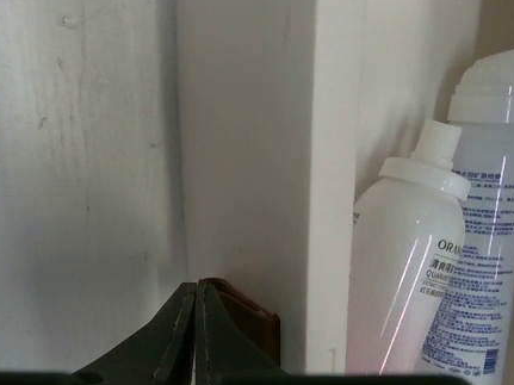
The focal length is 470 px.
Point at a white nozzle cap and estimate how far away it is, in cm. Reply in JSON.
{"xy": [499, 91], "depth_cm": 17.8}
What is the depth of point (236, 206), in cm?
14.1
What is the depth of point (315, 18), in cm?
9.7
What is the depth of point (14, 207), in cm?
14.9
